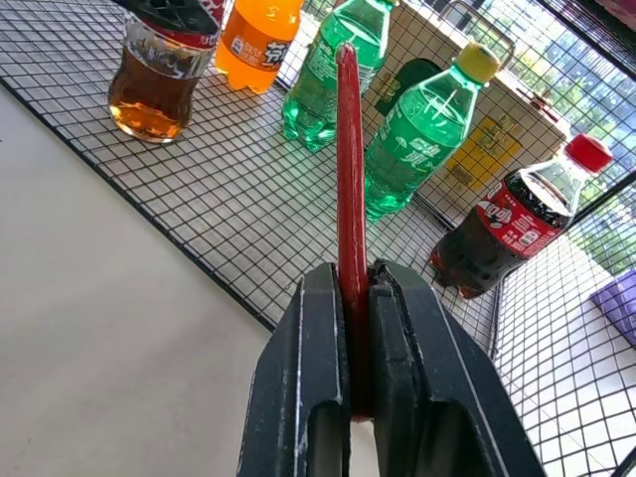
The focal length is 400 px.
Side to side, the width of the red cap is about twenty-eight millimetres.
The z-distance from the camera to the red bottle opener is ninety-five millimetres.
